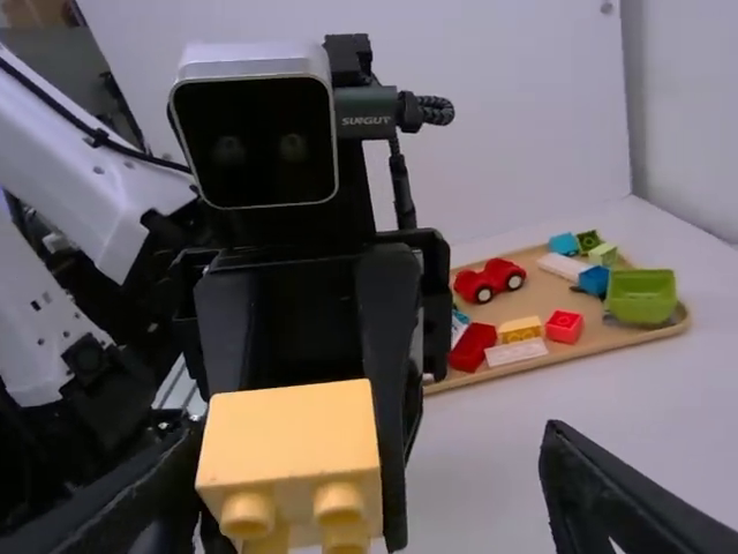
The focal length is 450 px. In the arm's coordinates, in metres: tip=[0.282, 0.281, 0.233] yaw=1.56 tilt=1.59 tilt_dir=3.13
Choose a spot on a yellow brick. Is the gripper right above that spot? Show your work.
Yellow brick: pixel (290, 433)
Going straight down, the gripper lands at: (373, 448)
Offset right in the image ≈ -0.012 m
Offset up in the image ≈ -0.007 m (as if seen from straight overhead; perspective puts the point's pixel above the landing spot)
Image right, in the arm's axes = (cos(yaw), sin(yaw)) = (cos(1.56), sin(1.56)) = (0.011, 1.000)
Image up, in the arm's axes = (-sin(yaw), cos(yaw)) = (-1.000, 0.011)
Move = offset right × image right + offset up × image up = -0.012 × (0.011, 1.000) + (-0.007) × (-1.000, 0.011) = (0.007, -0.012) m
Target = tip + move = (0.282, 0.281) + (0.007, -0.012) = (0.289, 0.269) m
Distance to move = √(0.007² + (-0.012)²) = 0.014 m
Lined up (within 0.02 m)? 0.014 < 0.02, so yes
